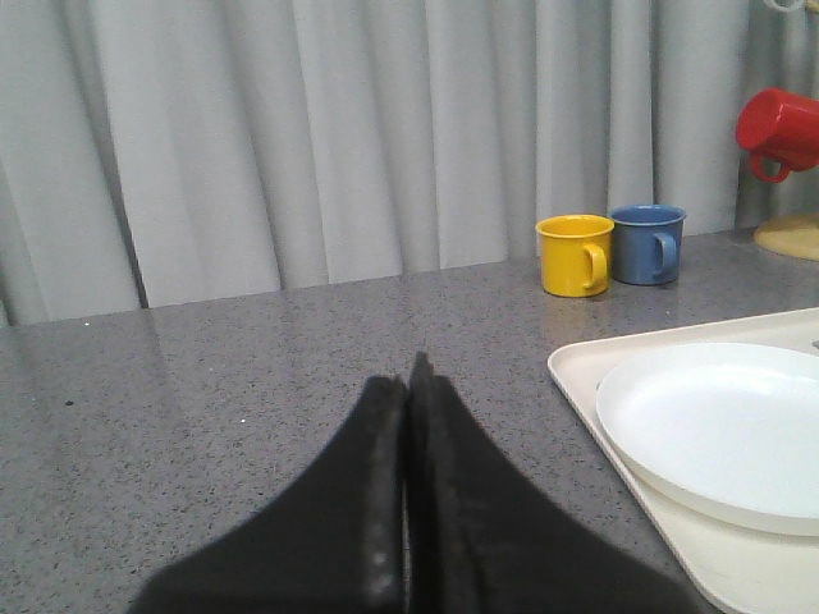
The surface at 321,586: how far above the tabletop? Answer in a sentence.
The surface at 321,586 is 0.209 m above the tabletop.
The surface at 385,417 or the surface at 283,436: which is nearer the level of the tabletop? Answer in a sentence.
The one that's lower is the surface at 283,436.
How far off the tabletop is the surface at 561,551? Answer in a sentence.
Relative to the tabletop, the height of the surface at 561,551 is 0.204 m.
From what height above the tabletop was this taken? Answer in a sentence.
The camera is 0.253 m above the tabletop.
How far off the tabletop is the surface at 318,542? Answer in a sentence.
The surface at 318,542 is 0.207 m above the tabletop.
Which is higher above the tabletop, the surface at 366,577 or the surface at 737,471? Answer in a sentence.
The one that's higher is the surface at 366,577.
